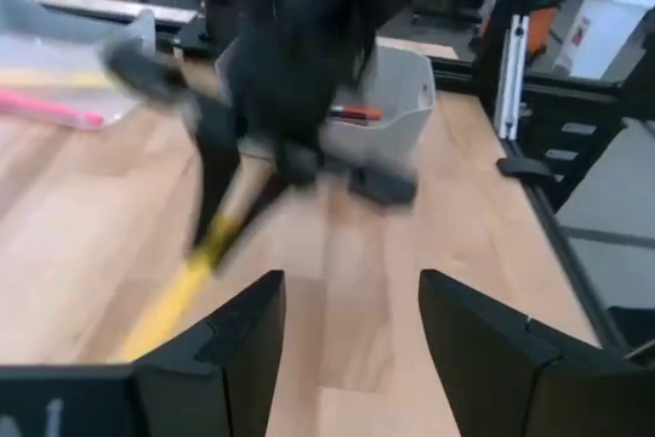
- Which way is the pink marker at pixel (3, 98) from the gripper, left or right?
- left
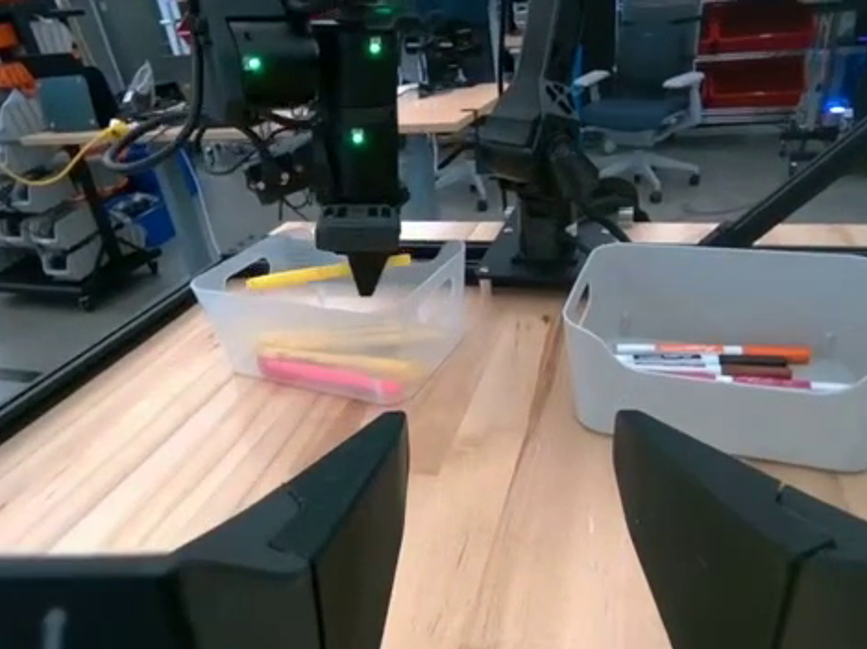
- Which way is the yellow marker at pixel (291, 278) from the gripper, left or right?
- left
